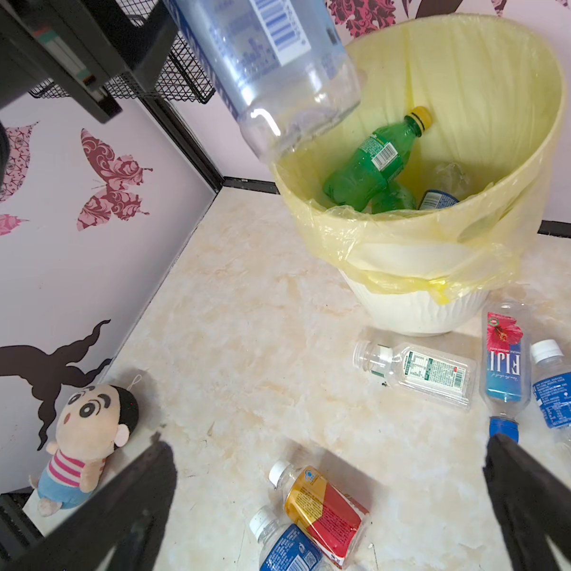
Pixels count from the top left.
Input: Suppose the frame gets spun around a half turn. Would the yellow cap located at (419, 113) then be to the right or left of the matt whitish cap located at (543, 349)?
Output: right
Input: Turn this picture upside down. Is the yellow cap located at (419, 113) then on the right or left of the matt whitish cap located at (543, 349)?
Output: right
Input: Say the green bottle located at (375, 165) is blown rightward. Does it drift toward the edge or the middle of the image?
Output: the edge
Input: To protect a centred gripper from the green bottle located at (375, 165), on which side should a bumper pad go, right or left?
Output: right
